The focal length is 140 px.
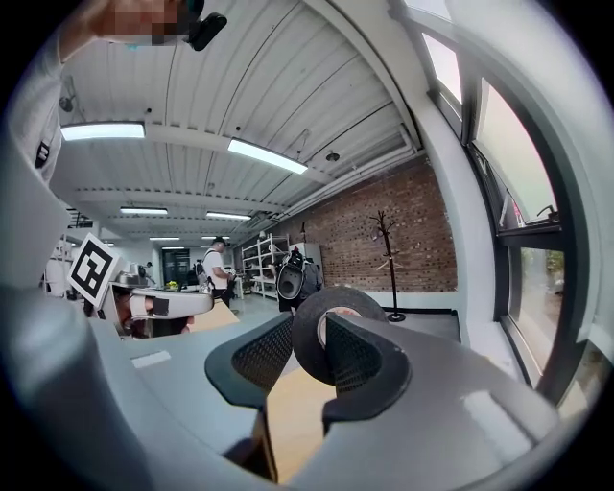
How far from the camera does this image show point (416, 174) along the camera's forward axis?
6.354ft

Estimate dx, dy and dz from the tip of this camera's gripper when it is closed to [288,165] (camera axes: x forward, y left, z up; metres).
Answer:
(1.857, 0.324, 1.195)

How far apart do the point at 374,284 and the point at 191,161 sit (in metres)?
3.902

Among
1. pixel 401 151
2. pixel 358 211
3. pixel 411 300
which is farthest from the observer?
pixel 358 211

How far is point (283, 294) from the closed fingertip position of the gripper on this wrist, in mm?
1772

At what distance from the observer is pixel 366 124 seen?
166.4 cm

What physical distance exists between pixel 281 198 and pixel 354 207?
208.7cm

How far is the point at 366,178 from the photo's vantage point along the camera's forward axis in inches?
102.96

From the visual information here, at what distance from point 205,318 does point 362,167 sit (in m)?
2.838

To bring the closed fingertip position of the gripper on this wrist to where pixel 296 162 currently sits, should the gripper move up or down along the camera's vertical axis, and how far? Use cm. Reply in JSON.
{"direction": "up", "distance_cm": 122.3}

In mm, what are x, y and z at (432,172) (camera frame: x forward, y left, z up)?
(1757, -1920, 1126)

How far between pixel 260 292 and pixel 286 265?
11.689 ft

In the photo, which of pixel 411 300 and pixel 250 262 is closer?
pixel 411 300

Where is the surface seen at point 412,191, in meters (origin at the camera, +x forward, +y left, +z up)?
(2.028, -1.665, 0.854)

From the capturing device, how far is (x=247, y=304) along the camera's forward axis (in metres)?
3.865

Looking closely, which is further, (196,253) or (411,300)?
(196,253)

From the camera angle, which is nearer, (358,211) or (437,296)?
(437,296)

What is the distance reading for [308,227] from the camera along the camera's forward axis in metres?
3.845

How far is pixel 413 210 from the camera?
2028mm

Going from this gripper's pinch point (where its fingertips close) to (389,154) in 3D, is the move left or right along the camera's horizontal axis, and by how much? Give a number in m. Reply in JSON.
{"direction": "right", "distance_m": 1.200}

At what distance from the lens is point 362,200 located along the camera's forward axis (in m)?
2.709

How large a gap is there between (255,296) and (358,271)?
3.800m

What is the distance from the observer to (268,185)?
3123 mm

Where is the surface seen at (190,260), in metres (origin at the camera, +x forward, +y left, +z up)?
(5.088, 5.104, -0.732)

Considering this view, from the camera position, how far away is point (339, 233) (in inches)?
123.53

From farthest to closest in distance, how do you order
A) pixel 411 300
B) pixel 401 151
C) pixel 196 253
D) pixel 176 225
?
pixel 196 253, pixel 176 225, pixel 411 300, pixel 401 151

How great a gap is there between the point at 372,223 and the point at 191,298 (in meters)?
2.784
